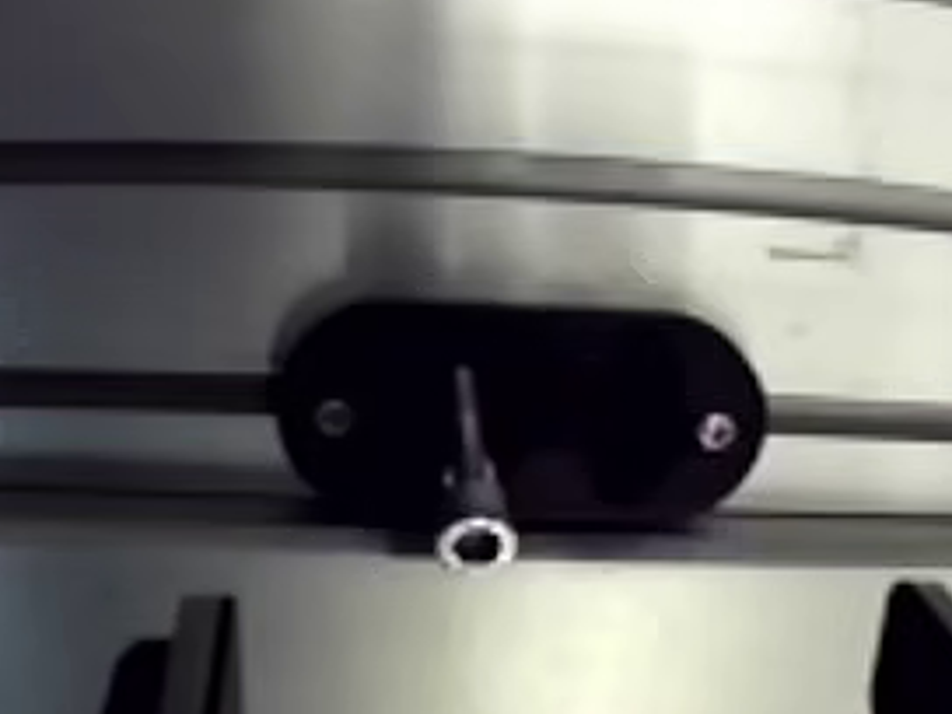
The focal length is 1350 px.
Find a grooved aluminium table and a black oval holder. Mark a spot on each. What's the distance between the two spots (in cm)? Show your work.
Grooved aluminium table: pixel (253, 50), depth ≈ 25.4 cm
Black oval holder: pixel (617, 404), depth ≈ 27.4 cm
Gap across the image ≈ 10.1 cm
Depth gap = 27.4 - 25.4 = 2.0 cm
Total distance = √(gap across the image² + depth gap²) = √(10.1² + 2.0²) = 10.3 cm
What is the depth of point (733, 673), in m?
0.303
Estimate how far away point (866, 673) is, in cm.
30.2
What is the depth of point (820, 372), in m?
0.281
